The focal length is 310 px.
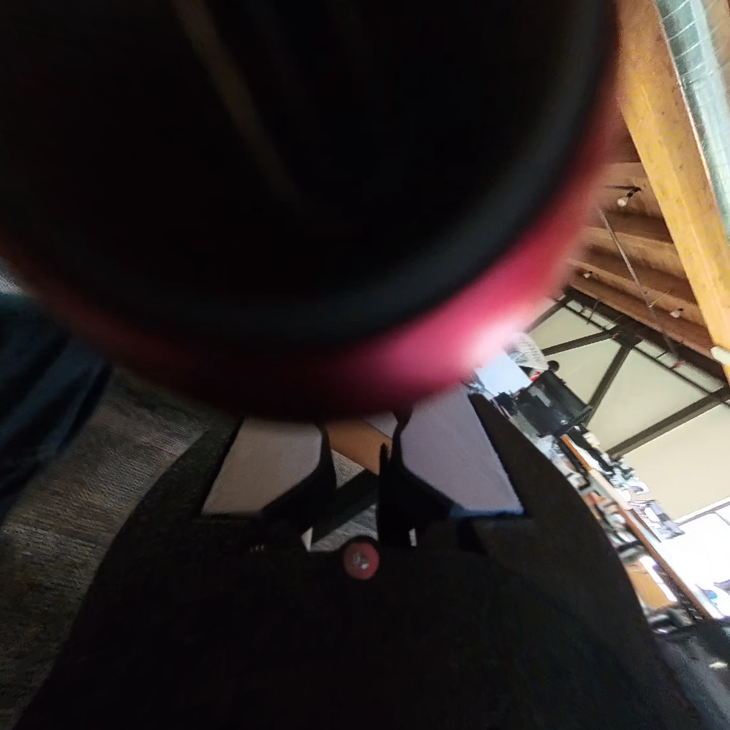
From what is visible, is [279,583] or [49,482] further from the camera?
[49,482]

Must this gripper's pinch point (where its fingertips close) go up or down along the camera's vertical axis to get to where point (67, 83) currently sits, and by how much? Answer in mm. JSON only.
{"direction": "up", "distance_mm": 27}

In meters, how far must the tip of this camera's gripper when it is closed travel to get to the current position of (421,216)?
0.11

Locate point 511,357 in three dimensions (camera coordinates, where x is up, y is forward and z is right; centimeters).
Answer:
(1.6, 71.4, 34.2)

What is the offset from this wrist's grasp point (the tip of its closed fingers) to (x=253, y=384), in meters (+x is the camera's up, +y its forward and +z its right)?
(-0.018, -0.105, -0.016)

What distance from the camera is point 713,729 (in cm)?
122.9

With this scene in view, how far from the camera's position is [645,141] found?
2.59 meters

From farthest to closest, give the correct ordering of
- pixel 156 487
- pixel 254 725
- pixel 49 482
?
pixel 49 482
pixel 156 487
pixel 254 725

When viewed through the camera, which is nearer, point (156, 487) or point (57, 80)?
point (57, 80)

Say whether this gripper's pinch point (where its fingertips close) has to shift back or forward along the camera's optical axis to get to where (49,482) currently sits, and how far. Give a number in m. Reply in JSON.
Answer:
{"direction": "forward", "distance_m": 0.492}

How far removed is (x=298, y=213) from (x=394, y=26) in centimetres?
2.8

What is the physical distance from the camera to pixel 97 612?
0.05m

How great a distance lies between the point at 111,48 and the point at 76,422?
0.45 m

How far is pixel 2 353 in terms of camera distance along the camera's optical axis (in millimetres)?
276

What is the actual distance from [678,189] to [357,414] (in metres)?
4.12

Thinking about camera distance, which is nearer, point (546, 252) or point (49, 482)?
point (546, 252)

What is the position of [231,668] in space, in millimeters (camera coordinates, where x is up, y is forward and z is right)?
(-40, 41, -18)

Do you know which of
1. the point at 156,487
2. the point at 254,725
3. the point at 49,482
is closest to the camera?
the point at 254,725

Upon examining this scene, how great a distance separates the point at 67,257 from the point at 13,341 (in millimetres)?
373

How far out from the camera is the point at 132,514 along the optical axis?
6.2 cm

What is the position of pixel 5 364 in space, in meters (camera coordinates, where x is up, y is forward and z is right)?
(0.000, 0.279, -0.328)

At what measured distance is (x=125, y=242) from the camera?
1.79 inches

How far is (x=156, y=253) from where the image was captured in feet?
0.15

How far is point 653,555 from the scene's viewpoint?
1677 mm

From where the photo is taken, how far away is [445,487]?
0.07m

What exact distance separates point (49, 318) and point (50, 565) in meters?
0.56
